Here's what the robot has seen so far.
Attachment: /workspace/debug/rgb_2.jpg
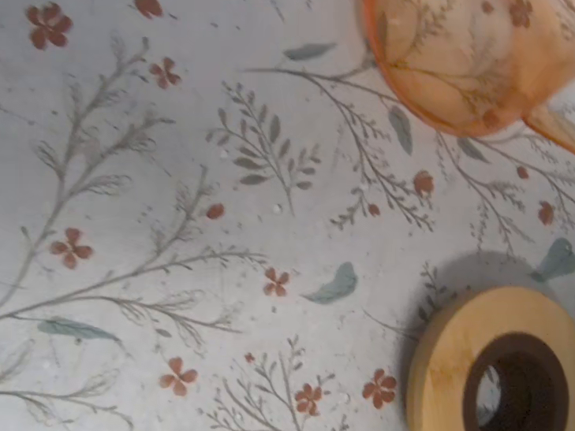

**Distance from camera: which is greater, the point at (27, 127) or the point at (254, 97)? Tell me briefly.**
My answer is the point at (254, 97).

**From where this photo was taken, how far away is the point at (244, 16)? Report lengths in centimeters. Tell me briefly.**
It's roughly 23.6 centimetres from the lens.

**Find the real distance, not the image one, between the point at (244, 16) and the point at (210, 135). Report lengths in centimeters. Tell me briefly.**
roughly 5.2 centimetres

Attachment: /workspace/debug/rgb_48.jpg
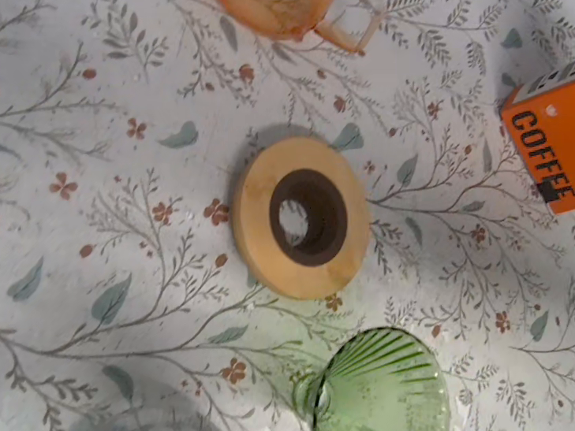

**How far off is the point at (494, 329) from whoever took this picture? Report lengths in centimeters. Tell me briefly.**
Depth: 46.0 centimetres.

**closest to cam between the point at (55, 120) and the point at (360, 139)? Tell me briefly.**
The point at (55, 120), I think.

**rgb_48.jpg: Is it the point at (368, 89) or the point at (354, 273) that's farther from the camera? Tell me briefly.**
My answer is the point at (368, 89).

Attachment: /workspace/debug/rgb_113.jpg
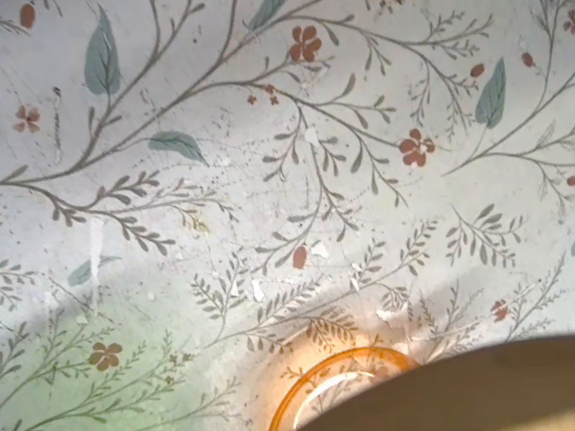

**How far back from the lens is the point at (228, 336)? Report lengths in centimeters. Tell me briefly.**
25.8 centimetres.

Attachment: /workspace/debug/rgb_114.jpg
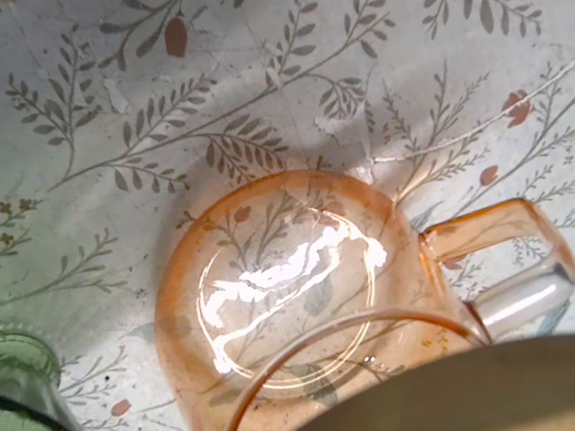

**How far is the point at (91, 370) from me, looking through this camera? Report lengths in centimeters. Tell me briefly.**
Maybe 19.6 centimetres.

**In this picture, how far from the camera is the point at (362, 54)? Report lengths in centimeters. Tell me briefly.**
That's 18.9 centimetres.

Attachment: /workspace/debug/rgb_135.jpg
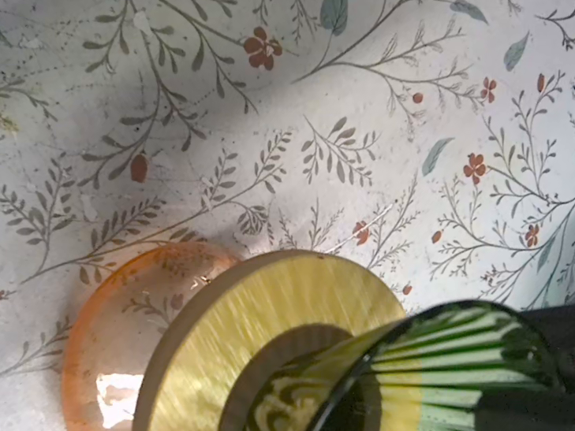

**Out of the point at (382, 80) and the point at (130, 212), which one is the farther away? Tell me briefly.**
It would be the point at (382, 80).

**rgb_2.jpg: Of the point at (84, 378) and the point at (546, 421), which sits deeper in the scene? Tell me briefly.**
The point at (546, 421) is further away.

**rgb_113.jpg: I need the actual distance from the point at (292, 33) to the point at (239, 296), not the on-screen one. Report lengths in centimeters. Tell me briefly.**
Estimated: 11.8 centimetres.

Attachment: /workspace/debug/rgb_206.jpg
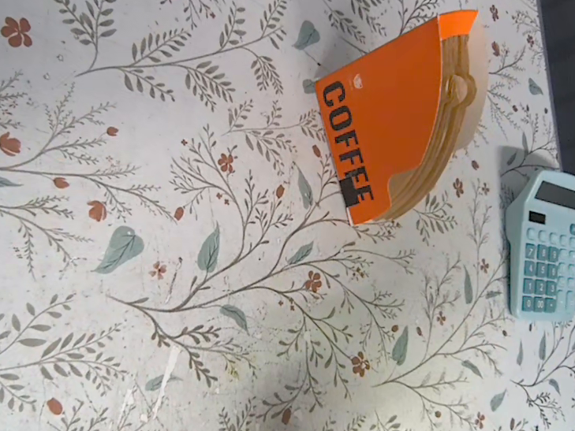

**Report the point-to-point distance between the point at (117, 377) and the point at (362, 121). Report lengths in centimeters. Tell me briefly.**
The distance is about 23.9 centimetres.

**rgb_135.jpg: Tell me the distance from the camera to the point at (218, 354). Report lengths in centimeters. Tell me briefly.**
That's 13.9 centimetres.

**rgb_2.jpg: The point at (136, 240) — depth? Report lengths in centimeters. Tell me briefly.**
20.8 centimetres.

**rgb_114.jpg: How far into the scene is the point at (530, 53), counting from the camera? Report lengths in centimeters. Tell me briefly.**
That's 20.3 centimetres.

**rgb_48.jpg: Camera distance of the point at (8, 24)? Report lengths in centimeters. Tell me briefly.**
Its depth is about 29.6 centimetres.

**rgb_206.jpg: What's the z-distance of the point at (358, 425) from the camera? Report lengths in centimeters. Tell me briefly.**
40.6 centimetres.

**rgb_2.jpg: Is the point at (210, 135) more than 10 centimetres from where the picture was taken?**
Yep

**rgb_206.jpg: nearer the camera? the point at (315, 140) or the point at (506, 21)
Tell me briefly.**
The point at (315, 140), it seems.

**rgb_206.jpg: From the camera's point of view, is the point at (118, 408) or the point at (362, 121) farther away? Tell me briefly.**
the point at (362, 121)

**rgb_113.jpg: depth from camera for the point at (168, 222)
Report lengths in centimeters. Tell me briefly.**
Around 24.2 centimetres.

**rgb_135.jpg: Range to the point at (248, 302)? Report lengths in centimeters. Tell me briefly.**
Approximately 14.3 centimetres.

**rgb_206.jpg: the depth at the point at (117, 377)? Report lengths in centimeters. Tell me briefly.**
Roughly 30.0 centimetres.

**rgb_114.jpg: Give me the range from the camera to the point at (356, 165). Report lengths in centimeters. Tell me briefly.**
Somewhere near 19.9 centimetres.

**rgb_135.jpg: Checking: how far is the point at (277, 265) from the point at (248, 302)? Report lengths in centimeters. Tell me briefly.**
Best guess: 1.3 centimetres.

